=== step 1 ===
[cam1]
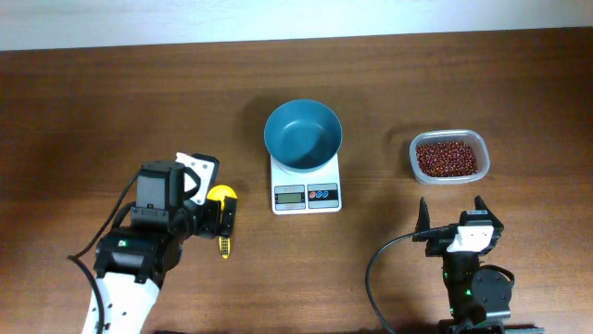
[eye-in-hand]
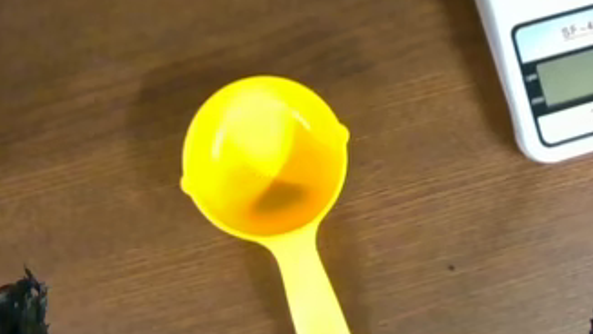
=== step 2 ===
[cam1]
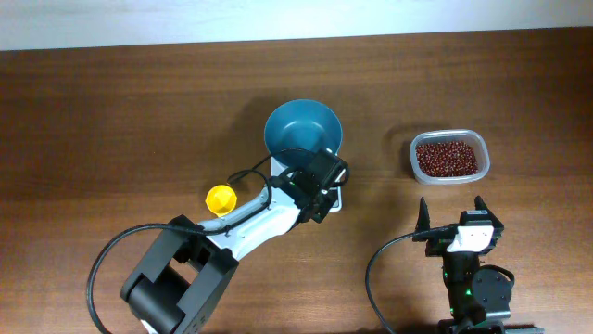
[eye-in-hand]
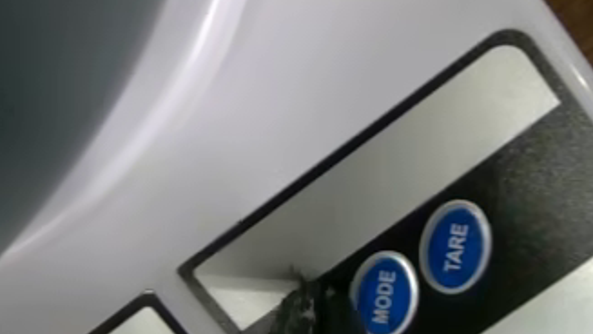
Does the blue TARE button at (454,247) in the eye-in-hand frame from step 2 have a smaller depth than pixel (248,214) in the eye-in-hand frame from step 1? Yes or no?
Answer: Yes.
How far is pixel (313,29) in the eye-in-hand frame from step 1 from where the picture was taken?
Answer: 10.7 inches.
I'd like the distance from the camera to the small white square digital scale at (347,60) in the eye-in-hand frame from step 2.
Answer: 3.7 inches.
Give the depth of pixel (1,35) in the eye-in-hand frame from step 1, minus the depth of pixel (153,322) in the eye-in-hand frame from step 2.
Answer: 6.7 inches.
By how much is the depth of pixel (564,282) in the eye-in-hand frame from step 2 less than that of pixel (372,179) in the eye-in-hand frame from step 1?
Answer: 6.7 inches.
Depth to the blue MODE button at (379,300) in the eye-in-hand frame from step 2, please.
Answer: 3.9 inches.
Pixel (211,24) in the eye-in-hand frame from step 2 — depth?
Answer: 3.7 inches.
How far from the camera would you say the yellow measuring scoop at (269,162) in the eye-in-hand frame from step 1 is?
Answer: 10.3 inches.
